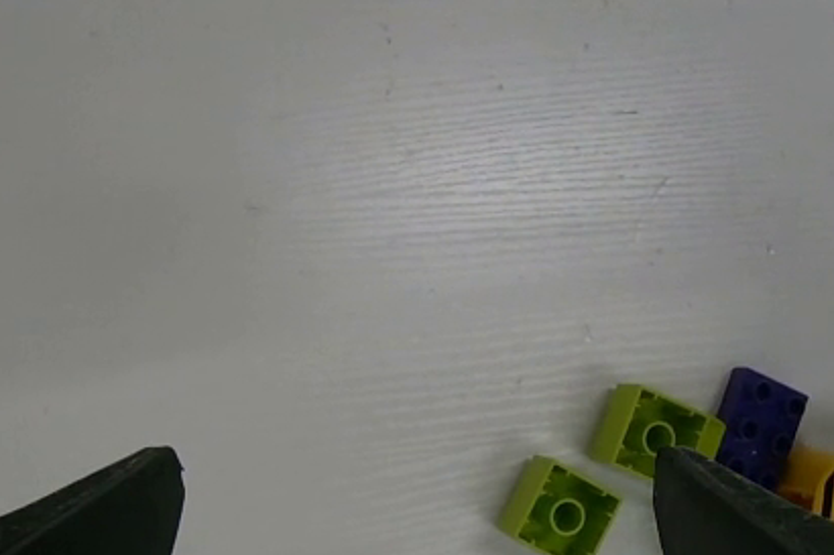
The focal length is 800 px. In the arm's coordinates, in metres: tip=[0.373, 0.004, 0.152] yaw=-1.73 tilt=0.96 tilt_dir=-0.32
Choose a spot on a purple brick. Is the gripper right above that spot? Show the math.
Purple brick: at (759, 411)
Spot straight below the gripper: (338, 441)
Error right in the image: about 0.165 m
Error up in the image: about 0.010 m
Image right, in the arm's axes = (cos(yaw), sin(yaw)) = (cos(-1.73), sin(-1.73)) = (-0.159, -0.987)
Image up, in the arm's axes = (-sin(yaw), cos(yaw)) = (0.987, -0.159)
Move = error right * image right + error up * image up = 0.165 * (-0.159, -0.987) + 0.010 * (0.987, -0.159) = (-0.016, -0.164) m
Target = tip + move = (0.373, 0.004) + (-0.016, -0.164) = (0.357, -0.160) m
Distance to move = sqrt((-0.016)^2 + (-0.164)^2) = 0.165 m
Lined up (within 0.02 m)? 0.165 >= 0.02, so no
